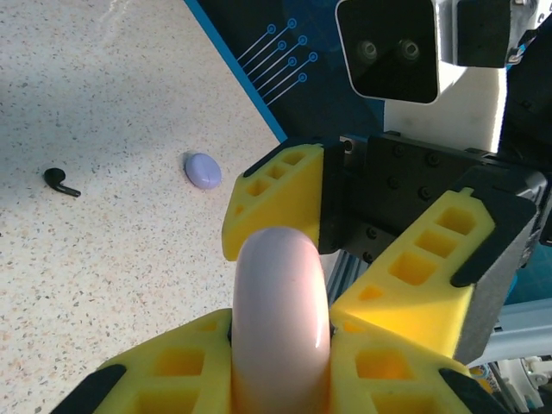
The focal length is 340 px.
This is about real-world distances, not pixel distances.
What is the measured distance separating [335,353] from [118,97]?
0.409 m

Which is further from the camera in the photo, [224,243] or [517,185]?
[224,243]

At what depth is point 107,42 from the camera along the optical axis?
415 millimetres

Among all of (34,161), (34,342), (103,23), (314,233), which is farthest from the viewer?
(103,23)

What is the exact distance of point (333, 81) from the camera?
0.651m

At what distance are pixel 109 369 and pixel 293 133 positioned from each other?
69.1cm

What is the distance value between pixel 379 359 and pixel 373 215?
110mm

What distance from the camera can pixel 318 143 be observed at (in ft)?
0.534

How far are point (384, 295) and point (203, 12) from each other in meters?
0.749

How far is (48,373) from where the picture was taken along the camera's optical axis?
0.229 m

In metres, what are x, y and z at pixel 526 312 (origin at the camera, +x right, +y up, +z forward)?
(0.291, -0.123, 0.385)

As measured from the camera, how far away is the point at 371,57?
0.434 ft

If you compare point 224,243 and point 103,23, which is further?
point 103,23

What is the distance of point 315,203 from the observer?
0.164 meters

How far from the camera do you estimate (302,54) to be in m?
0.652

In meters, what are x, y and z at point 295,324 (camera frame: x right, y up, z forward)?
(0.004, -0.022, 0.062)

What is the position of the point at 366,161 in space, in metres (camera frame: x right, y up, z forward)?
(0.044, 0.022, 0.164)

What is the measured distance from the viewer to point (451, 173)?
0.134 meters

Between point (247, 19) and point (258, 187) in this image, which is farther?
point (247, 19)

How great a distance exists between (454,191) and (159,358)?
0.335 feet

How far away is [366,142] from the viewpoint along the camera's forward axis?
0.567 ft

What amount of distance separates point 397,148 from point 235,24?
2.116 feet

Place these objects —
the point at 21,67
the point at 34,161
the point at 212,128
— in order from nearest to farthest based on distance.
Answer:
the point at 34,161 < the point at 21,67 < the point at 212,128
